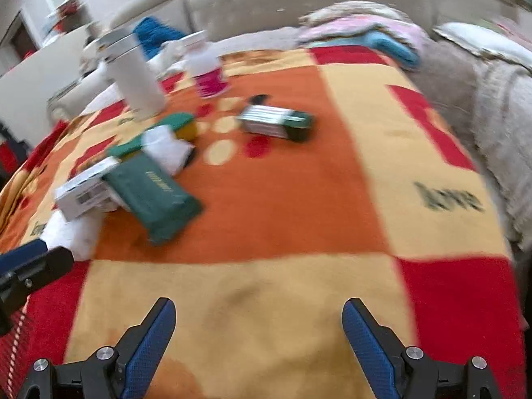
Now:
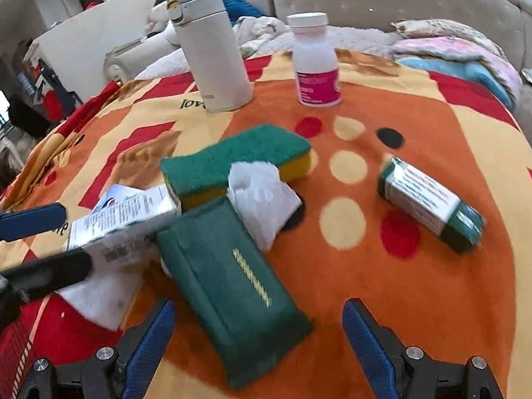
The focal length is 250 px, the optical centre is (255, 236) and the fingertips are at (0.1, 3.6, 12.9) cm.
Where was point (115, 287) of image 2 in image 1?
[83, 228]
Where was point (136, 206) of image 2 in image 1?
[93, 169]
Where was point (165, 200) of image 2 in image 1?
[111, 161]
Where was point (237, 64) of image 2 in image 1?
[154, 83]
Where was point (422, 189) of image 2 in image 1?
[264, 114]
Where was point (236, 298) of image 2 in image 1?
[149, 188]
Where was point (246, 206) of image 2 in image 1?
[154, 151]
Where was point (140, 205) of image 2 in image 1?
[96, 168]
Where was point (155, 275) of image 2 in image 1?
[112, 219]
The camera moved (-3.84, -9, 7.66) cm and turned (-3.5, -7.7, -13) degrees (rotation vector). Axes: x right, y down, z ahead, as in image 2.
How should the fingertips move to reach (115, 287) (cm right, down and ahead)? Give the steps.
Same point in image 1: (83, 228)
Lens distortion: too large to triangulate
Estimated depth ≈ 14.3 cm
Right of the camera ≈ -9.2 cm
Down from the camera ≈ 3.3 cm
Offset = (right, down, depth) − fingertips = (-9.2, 3.3, 14.3) − (0.1, 3.6, 12.9) = (-9.3, -0.3, 1.4) cm
Would the fingertips close on that exact spot? no
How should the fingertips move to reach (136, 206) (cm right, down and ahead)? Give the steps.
Same point in image 1: (93, 169)
Lens distortion: too large to triangulate
Estimated depth ≈ 13.3 cm
Right of the camera ≈ -6.9 cm
Down from the camera ≈ -1.7 cm
Offset = (right, down, depth) − fingertips = (-6.9, -1.7, 13.3) − (0.1, 3.6, 12.9) = (-7.0, -5.3, 0.4) cm
Would the fingertips close on that exact spot? no
